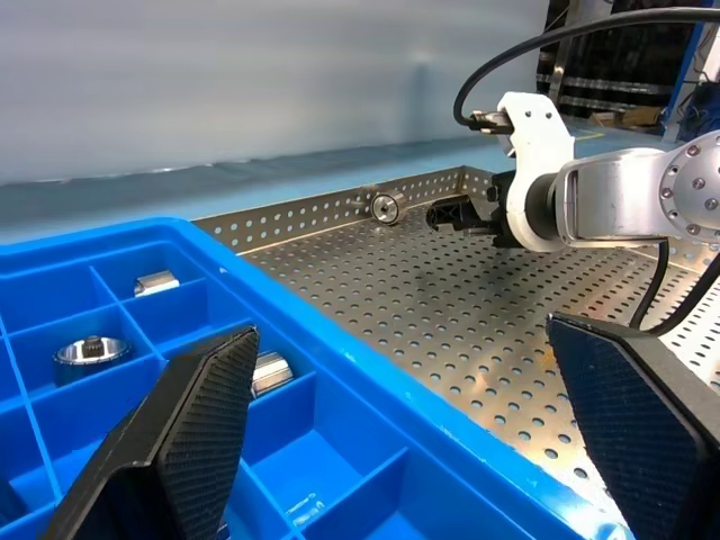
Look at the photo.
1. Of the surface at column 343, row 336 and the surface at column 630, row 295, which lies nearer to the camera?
It looks like the surface at column 343, row 336 is nearer.
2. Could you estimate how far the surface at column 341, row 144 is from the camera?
Close to 77 cm.
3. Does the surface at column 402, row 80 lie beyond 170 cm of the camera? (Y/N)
N
